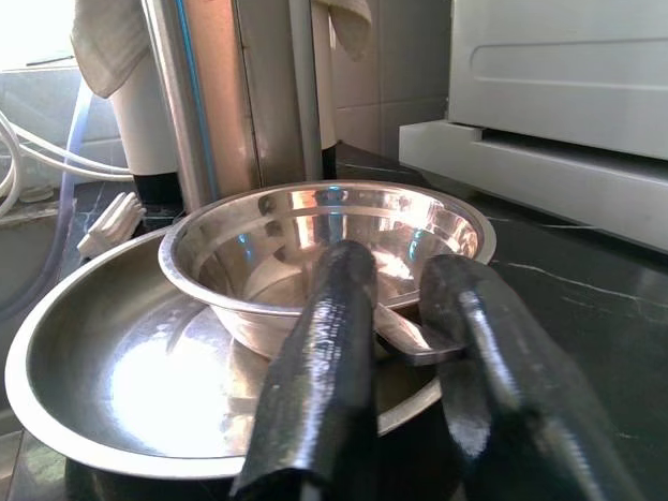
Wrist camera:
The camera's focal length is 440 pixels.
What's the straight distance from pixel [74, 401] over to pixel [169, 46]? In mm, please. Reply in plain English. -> The vector from pixel [74, 401] to pixel [169, 46] has a length of 218 mm.
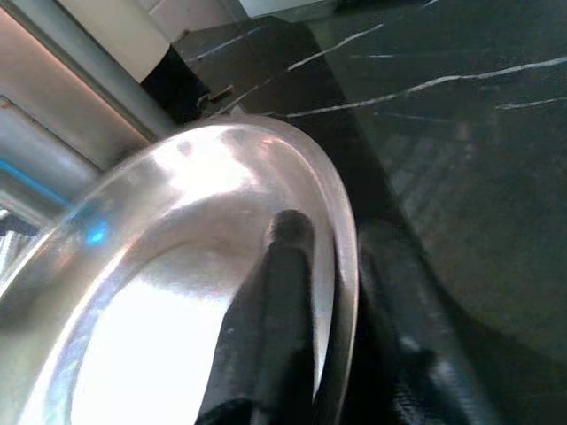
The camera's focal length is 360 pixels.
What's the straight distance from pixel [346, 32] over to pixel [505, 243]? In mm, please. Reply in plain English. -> The vector from pixel [346, 32] to pixel [505, 243] has a length of 184 mm.
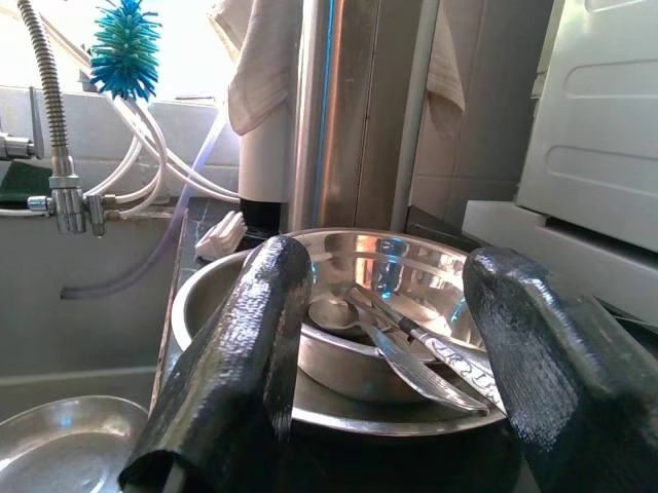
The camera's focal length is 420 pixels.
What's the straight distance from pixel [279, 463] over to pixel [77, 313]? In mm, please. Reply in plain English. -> The vector from pixel [279, 463] to pixel [77, 313] has a length of 545 mm.
